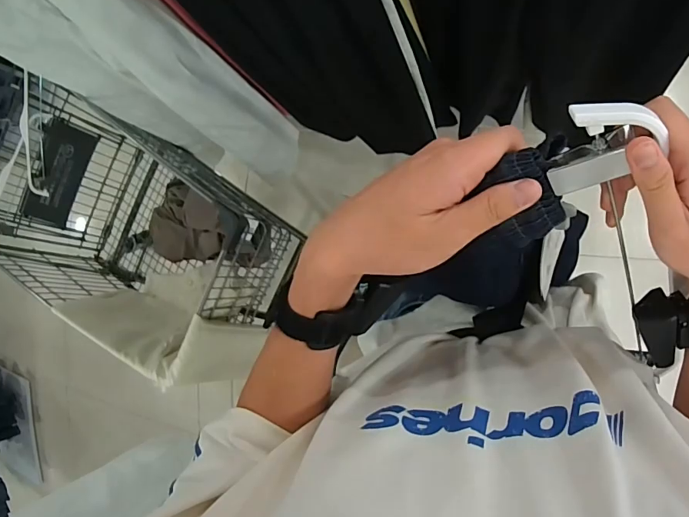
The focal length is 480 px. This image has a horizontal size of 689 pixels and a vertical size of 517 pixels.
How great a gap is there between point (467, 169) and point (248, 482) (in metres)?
0.239

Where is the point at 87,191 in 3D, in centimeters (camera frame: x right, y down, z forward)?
(-69.4, -15.9, 112.5)

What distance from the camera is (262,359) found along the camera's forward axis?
34.6 cm

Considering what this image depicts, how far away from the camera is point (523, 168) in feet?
0.813

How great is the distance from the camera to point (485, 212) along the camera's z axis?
0.844 feet

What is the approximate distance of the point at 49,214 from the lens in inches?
41.06

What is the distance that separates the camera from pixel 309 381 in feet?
1.135

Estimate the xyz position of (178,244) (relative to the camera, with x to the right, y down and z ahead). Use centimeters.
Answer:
(-39.0, -2.6, 106.0)

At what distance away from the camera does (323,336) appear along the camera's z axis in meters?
0.326

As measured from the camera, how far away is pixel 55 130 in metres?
0.981

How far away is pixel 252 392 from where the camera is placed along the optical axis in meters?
0.354

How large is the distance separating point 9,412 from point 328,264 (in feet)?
7.255

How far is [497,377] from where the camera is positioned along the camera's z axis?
13.30 inches

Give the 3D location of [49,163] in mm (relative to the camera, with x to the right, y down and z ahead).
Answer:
(-746, -211, 997)
